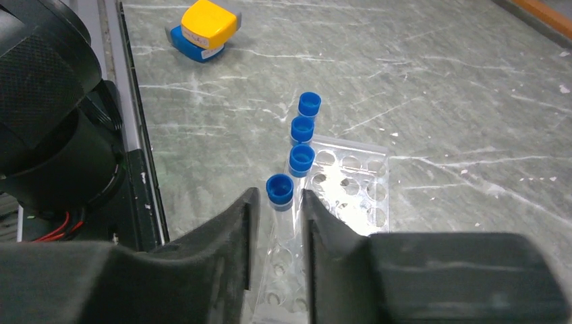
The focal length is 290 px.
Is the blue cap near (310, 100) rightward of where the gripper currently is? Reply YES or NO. YES
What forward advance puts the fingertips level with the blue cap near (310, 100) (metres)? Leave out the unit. 0.056
